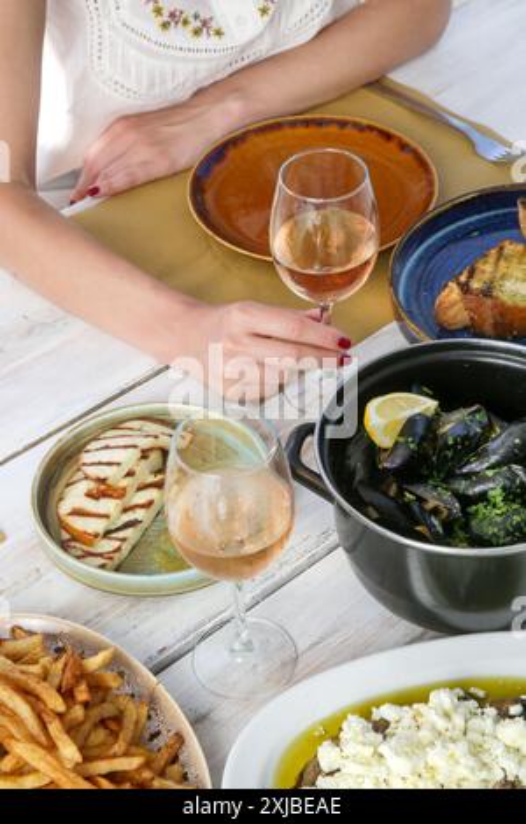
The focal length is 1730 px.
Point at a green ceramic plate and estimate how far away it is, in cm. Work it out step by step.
Pixel: (155, 544)
Edges: (76, 426), (146, 595)
Span in the image = sqrt((146 - 76)**2 + (595 - 426)**2) = 183 px
Real span ~ 14.3 cm
Depth = focal length * real span / span in the image = 1730 * 14.3 / 183 = 135.2 cm
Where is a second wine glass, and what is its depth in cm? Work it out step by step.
Pixel: (325, 227)
Edges: (325, 149), (325, 319)
Span in the image = 319 - 149 = 170 px
Real span ~ 14.4 cm
Depth = focal length * real span / span in the image = 1730 * 14.4 / 170 = 146.5 cm
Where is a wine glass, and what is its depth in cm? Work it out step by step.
Pixel: (234, 542)
Edges: (220, 419), (248, 696)
Span in the image = sqrt((248 - 220)**2 + (696 - 419)**2) = 278 px
Real span ~ 19.7 cm
Depth = focal length * real span / span in the image = 1730 * 19.7 / 278 = 122.6 cm
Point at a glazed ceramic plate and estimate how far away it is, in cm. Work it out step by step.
Pixel: (272, 144)
Edges: (190, 188), (432, 165)
Span in the image = sqrt((432 - 190)**2 + (188 - 165)**2) = 243 px
Real span ~ 23.9 cm
Depth = focal length * real span / span in the image = 1730 * 23.9 / 243 = 170.2 cm
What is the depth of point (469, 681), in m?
1.236
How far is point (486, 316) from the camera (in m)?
1.485
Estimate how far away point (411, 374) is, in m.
1.344
